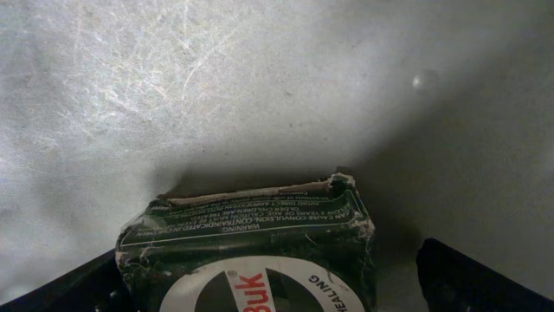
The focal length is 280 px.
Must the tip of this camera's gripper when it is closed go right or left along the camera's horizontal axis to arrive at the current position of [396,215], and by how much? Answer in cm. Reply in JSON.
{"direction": "right", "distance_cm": 3.9}

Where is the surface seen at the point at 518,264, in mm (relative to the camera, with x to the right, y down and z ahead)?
(85, 38, 99)

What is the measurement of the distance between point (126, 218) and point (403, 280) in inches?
3.88

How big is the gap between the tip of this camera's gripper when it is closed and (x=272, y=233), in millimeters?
33

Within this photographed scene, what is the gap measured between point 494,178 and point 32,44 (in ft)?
0.43

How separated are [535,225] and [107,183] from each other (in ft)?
0.45

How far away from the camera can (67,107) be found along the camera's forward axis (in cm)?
7.4

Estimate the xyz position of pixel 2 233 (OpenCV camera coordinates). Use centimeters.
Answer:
(-9.1, 2.5, 9.1)

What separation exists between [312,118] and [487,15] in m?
0.05

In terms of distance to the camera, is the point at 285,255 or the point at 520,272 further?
the point at 520,272

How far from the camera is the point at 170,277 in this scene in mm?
68

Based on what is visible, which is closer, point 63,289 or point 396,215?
point 63,289

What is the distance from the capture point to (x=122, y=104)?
74mm

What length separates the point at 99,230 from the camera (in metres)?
0.09

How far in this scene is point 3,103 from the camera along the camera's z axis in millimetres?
74

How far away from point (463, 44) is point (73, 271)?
0.11m

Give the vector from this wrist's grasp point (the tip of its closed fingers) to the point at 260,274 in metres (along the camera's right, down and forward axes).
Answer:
(-0.003, -0.005, -0.028)

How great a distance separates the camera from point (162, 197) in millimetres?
87

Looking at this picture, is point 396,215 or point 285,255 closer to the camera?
point 285,255

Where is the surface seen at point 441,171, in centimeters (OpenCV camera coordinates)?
(4.9, 0.4, 8.4)

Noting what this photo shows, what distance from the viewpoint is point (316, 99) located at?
7.5 cm

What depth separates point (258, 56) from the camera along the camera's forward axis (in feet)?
0.23

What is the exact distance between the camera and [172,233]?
0.07m
